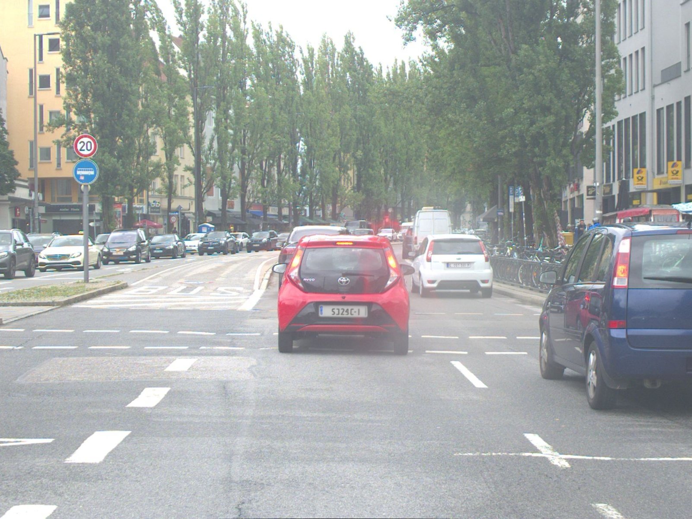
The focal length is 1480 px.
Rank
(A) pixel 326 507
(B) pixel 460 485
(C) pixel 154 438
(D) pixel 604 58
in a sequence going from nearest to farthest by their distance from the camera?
(A) pixel 326 507 < (B) pixel 460 485 < (C) pixel 154 438 < (D) pixel 604 58

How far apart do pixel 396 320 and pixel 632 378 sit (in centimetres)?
590

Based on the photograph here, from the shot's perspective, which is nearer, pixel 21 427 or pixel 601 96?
pixel 21 427

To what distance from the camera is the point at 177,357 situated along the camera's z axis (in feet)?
56.2

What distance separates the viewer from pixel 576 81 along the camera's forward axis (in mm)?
61760

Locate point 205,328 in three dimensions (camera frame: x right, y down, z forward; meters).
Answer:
(-2.06, 1.01, 21.65)

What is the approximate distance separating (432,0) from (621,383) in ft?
182

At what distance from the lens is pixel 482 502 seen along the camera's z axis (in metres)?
8.33

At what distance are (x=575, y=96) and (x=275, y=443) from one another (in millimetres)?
52754

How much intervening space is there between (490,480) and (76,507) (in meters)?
2.61

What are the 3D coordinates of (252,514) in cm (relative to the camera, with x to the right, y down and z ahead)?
(-50, 136, 795)

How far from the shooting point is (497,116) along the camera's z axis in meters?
63.9

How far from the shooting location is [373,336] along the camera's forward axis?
1770 cm

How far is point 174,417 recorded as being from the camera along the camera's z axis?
11.8 m

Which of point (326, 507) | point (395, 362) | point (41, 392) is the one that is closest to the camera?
point (326, 507)

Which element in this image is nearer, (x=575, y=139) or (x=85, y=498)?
(x=85, y=498)

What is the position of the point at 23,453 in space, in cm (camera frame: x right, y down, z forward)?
(-219, 131, 1005)

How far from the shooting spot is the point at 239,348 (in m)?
18.4

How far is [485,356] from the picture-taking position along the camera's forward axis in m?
17.6

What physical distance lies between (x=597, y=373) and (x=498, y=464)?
11.5 feet

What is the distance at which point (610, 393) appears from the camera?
12.2 m

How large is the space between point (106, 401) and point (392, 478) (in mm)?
4371
